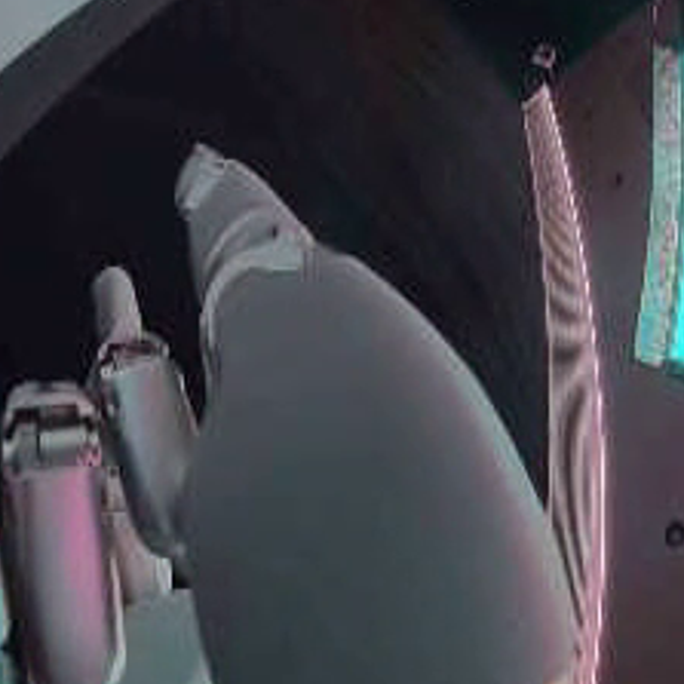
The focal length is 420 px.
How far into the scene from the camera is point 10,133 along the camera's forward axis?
10.36 inches

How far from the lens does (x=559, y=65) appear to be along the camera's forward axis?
2.485m

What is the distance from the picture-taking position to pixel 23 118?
0.269 metres

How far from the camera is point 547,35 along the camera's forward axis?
2.398 metres
